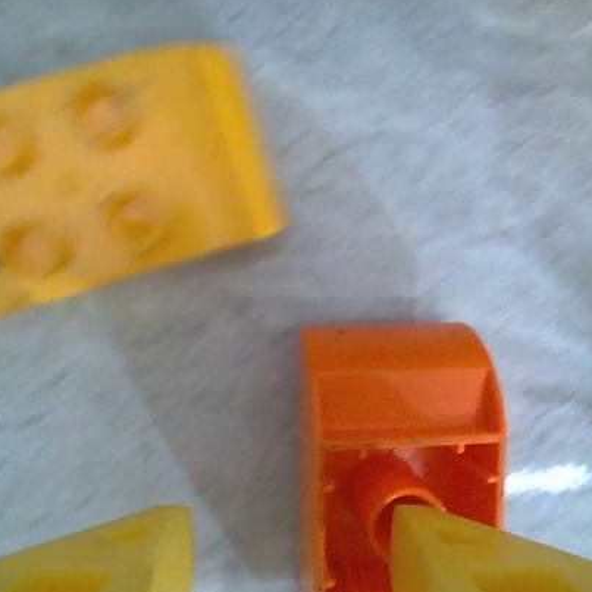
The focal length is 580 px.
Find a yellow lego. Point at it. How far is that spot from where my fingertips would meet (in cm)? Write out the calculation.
Where the fingertips would meet: at (291, 537), depth: about 9.3 cm
Yellow lego: at (46, 188), depth: about 8.5 cm
Forward = object depth - fingertip depth = 8.5 - 9.3 = -0.8 cm
Right of the fingertips: about -3.6 cm
Down from the fingertips: about -5.5 cm
Straight-line distance = sqrt(forward^2 + right^2 + down^2) = sqrt((-0.8)^2 + (-3.6)^2 + (-5.5)^2) = 6.6 cm
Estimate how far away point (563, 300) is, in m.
0.116
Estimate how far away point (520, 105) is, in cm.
11.1
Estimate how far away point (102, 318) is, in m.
0.107
